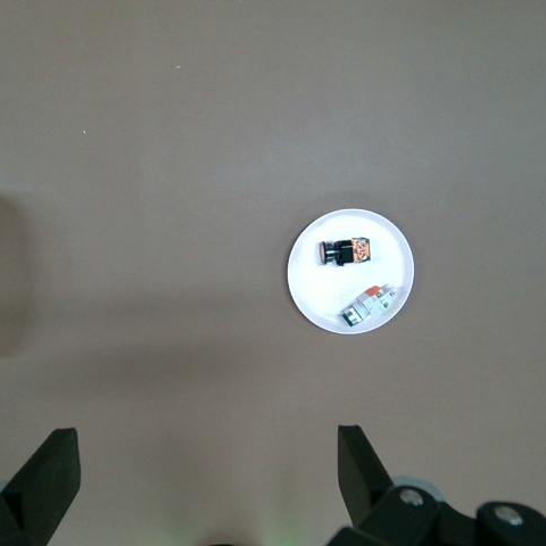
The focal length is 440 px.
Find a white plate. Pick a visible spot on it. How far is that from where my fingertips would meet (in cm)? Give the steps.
Where the fingertips would meet: pixel (207, 435), depth ~ 16.4 cm
White plate: pixel (321, 289), depth ~ 66.0 cm
Ahead = object depth - fingertip depth = 66.0 - 16.4 = 49.6 cm
Right of the fingertips ~ 13.7 cm
Down from the fingertips ~ -3.8 cm
Total distance = sqrt(ahead**2 + right**2 + down**2) = sqrt(49.6**2 + 13.7**2 + (-3.8)**2) = 51.6 cm
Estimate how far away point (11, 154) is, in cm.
65.4
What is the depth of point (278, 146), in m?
0.64
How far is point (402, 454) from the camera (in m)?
0.69
